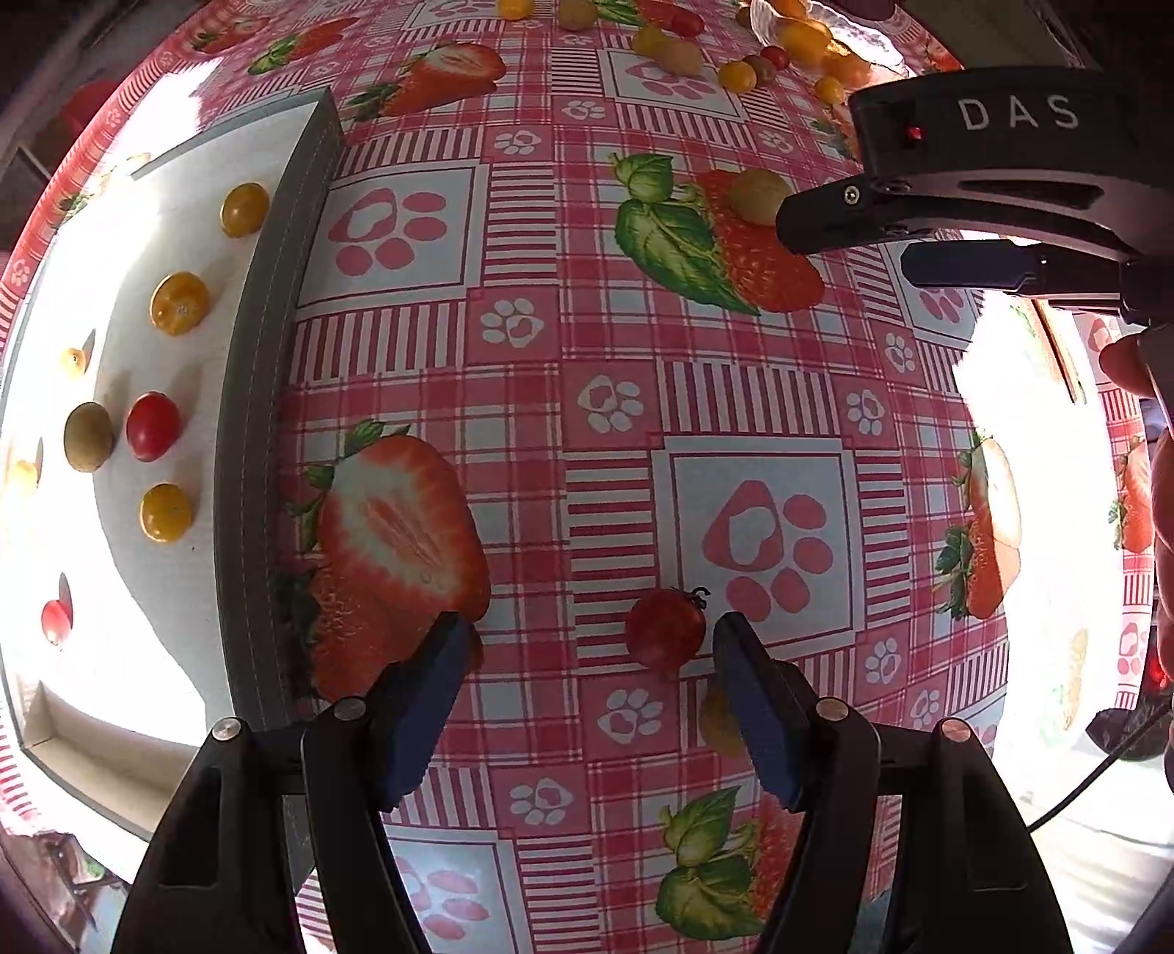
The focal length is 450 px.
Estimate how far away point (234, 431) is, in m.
0.092
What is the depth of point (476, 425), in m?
0.128
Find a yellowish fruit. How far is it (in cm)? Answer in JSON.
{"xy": [715, 726], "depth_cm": 11.2}
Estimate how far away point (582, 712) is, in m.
0.123
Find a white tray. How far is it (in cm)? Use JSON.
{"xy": [241, 412], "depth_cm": 9.5}
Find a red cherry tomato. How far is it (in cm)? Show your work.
Pixel: (666, 629)
Opposite edges: (625, 623), (706, 632)
Size in the image = sqrt((706 - 625)^2 + (632 - 623)^2) = 81 px
Actual size: about 2.2 cm
Distance from the camera = focal length * actual size / size in the image = 450 * 2.2 / 81 = 12.2 cm
